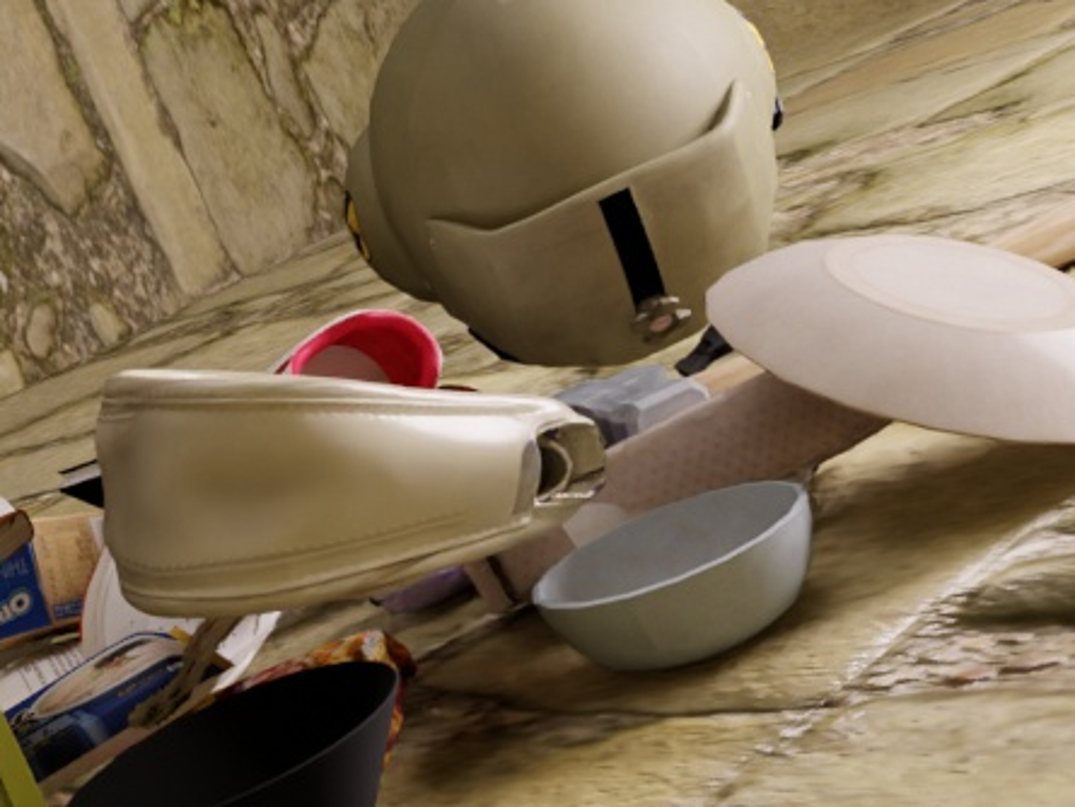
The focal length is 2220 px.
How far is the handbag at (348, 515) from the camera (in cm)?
86.3
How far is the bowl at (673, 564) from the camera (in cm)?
81.5
